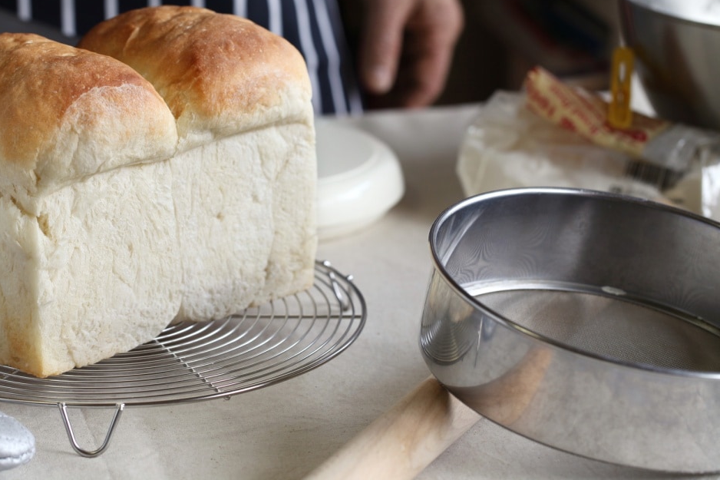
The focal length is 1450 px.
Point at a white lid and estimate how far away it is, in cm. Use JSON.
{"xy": [353, 179], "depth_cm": 84.0}
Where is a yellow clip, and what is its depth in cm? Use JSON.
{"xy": [620, 87], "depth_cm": 85.8}
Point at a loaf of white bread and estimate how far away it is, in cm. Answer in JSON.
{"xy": [113, 183], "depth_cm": 65.0}
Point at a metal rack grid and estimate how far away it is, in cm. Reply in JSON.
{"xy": [148, 364], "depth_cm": 67.8}
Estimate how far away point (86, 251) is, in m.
0.65
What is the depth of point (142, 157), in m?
0.65
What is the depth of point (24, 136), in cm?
61.7
